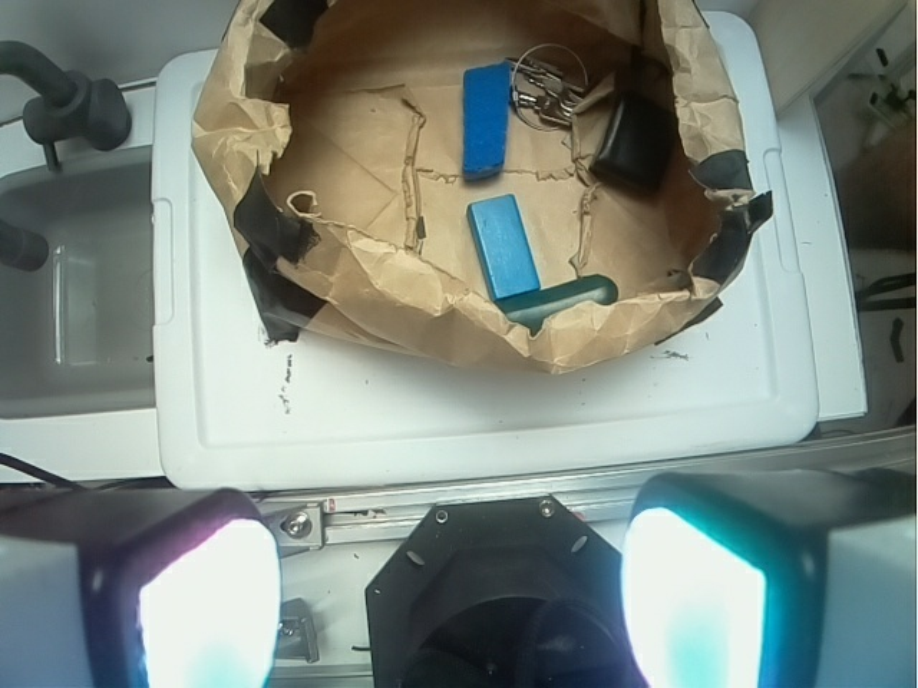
Guess how far the blue sponge is from the lens. [cm] -> 29.0
I'm curious how long the blue sponge is. [cm] -> 7.2
Set the gripper width for the blue sponge: how wide is it (cm)? -> 2.7
